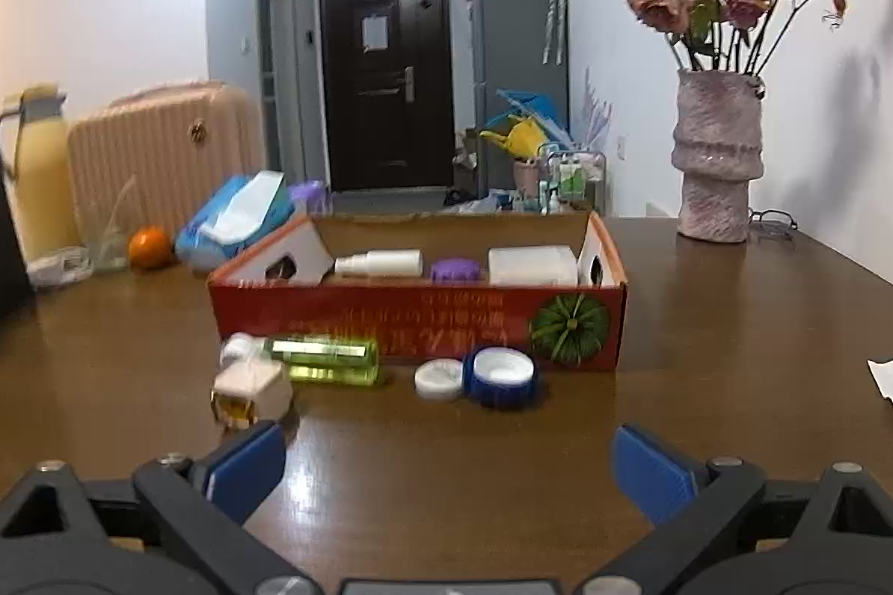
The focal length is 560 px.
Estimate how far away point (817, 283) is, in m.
0.561
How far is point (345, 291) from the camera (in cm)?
40.9
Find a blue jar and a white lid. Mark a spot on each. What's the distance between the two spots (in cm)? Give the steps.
Blue jar: pixel (500, 375), depth: about 37.1 cm
White lid: pixel (439, 380), depth: about 39.3 cm
Gap across the image: about 4.2 cm
Depth gap = 39.3 - 37.1 = 2.2 cm
Straight-line distance = sqrt(gap across the image^2 + depth gap^2) = sqrt(4.2^2 + 2.2^2) = 4.7 cm
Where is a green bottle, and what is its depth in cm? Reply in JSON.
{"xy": [323, 360], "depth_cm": 40.2}
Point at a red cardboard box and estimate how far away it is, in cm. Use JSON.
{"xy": [420, 319], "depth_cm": 41.0}
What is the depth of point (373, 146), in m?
4.981
